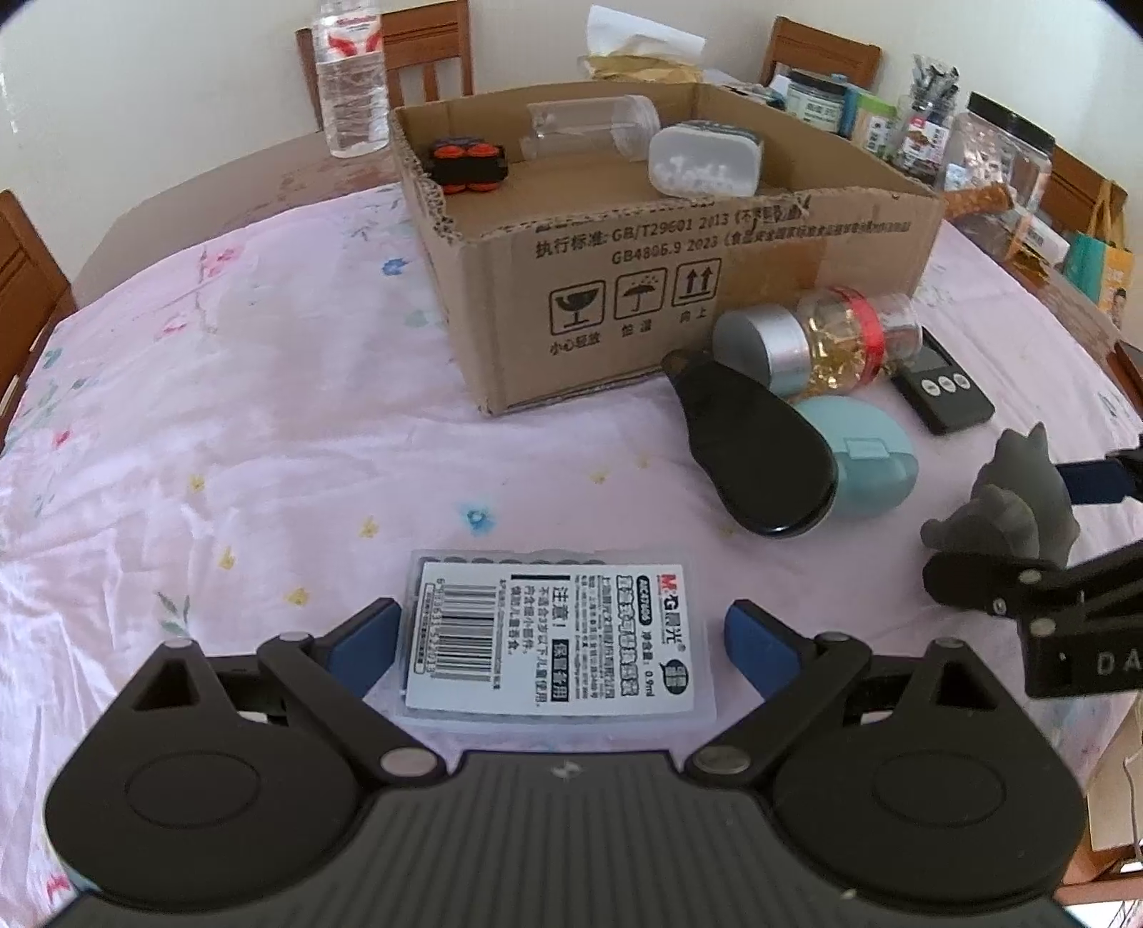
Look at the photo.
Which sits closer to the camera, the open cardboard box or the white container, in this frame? The open cardboard box.
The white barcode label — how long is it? 0.076 m.
